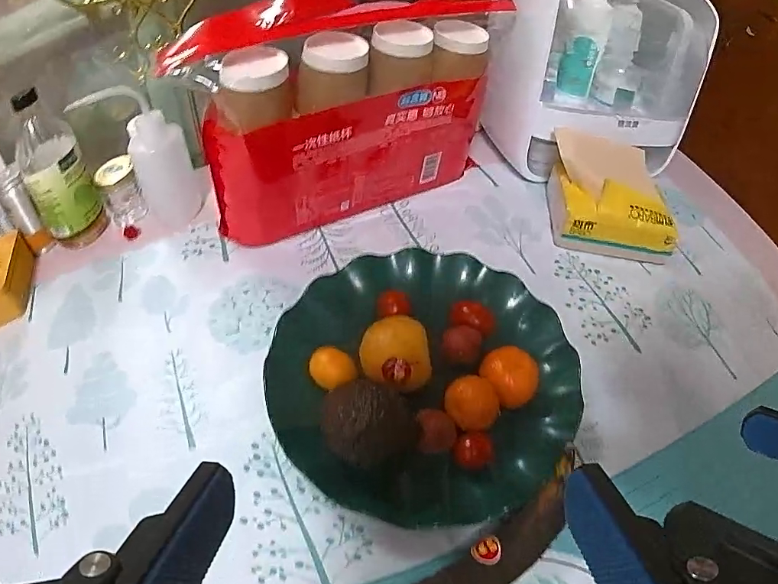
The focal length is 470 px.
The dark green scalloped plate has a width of 237 mm.
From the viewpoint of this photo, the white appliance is 446 mm away.
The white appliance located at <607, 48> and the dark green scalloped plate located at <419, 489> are 535 mm apart.
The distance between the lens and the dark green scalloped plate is 309 mm.
